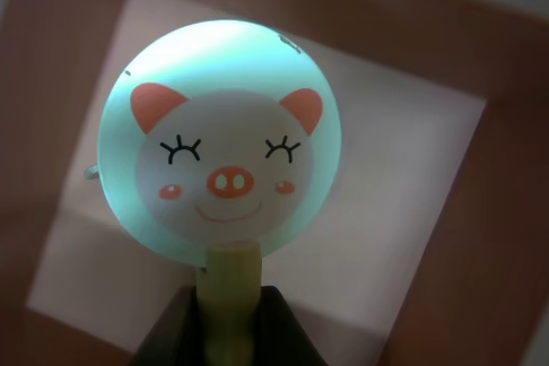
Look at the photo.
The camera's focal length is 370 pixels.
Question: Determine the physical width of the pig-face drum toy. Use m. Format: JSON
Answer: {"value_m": 0.050}

